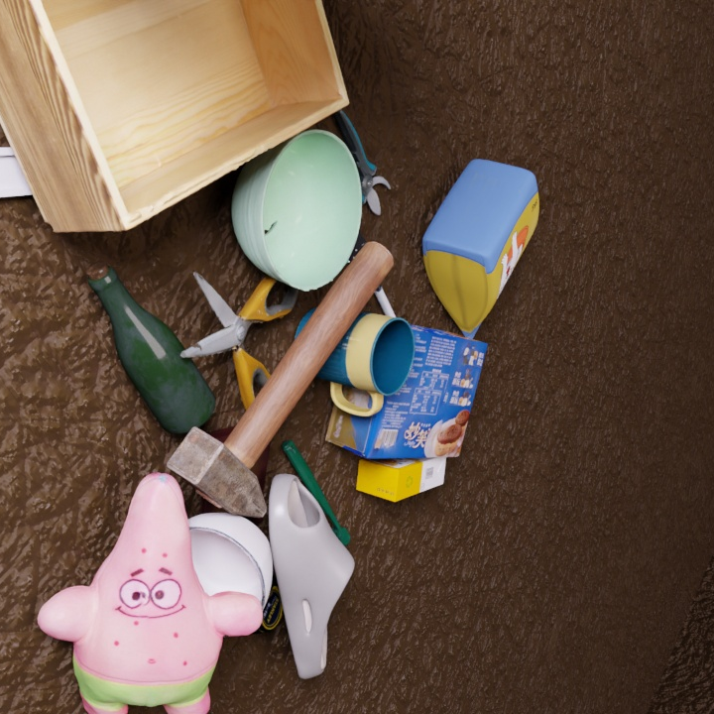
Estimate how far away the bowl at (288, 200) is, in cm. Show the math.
Edge pixels: (309, 129), (308, 291)
Physical span ~ 15.5 cm
Span in the image = sqrt((309 - 308)**2 + (291 - 129)**2) = 162 px
Focal length ~ 910 px
Distance from the camera = focal length * physical span / span in the image = 910 * 15.5 / 162 = 87.1 cm
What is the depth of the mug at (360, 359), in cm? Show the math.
Edge pixels: (402, 318), (339, 408)
Physical span ~ 11.9 cm
Span in the image = sqrt((402 - 339)**2 + (408 - 318)**2) = 110 px
Distance from the camera = focal length * physical span / span in the image = 910 * 11.9 / 110 = 98.4 cm
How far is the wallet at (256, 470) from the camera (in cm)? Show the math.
Edge pixels: (232, 426), (222, 512)
Physical span ~ 8.8 cm
Span in the image = sqrt((232 - 222)**2 + (512 - 426)**2) = 87 px
Distance from the camera = focal length * physical span / span in the image = 910 * 8.8 / 87 = 92.0 cm
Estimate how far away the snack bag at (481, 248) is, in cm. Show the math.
Edge pixels: (529, 170), (449, 315)
Physical span ~ 21.9 cm
Span in the image = sqrt((529 - 449)**2 + (315 - 170)**2) = 166 px
Distance from the camera = focal length * physical span / span in the image = 910 * 21.9 / 166 = 120.1 cm
